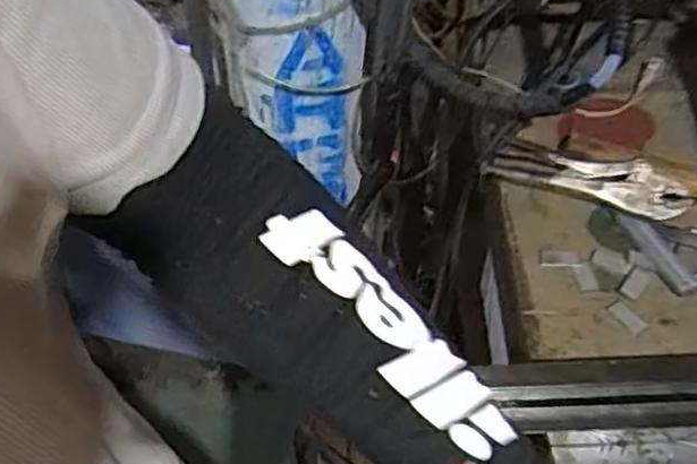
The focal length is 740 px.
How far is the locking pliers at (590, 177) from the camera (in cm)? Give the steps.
Opposite edges: (494, 153), (693, 203)
Physical span across the line of sight ≈ 22.7 cm
Span in the image = sqrt((693 - 494)^2 + (203 - 153)^2) = 205 px
Distance from the camera = focal length * physical span / span in the image = 740 * 22.7 / 205 = 81.9 cm
